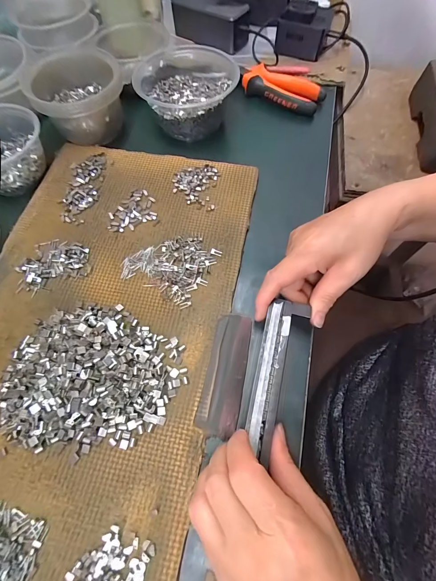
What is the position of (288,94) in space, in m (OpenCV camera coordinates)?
(0.102, -0.283, 0.407)

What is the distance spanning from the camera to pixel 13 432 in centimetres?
23.1

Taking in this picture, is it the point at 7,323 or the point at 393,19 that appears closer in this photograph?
the point at 7,323

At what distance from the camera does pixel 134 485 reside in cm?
21.9

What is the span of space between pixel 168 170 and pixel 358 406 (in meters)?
0.341

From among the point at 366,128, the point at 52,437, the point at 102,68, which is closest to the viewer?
the point at 52,437

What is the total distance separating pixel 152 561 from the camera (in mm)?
197

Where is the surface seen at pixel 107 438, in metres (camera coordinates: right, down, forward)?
(-0.090, 0.121, 0.230)

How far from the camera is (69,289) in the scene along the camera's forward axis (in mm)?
293

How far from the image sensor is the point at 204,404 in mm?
242

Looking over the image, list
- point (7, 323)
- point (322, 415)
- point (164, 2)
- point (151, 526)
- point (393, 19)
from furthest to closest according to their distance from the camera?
point (393, 19) > point (164, 2) > point (322, 415) > point (7, 323) > point (151, 526)

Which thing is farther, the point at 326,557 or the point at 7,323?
the point at 7,323

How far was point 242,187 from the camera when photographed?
346 mm

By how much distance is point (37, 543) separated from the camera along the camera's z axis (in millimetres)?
203

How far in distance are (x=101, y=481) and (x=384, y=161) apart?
0.500 meters

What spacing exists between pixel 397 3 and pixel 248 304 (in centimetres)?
71.0

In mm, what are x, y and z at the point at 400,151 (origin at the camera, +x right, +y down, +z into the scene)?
(265, -202, 410)

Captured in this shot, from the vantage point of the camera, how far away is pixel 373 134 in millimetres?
429

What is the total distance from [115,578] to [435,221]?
0.386 meters

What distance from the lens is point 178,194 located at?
34.4 centimetres

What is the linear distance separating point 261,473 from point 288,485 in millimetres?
37

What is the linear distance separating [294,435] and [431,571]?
0.107 m

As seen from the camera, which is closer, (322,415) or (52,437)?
(52,437)
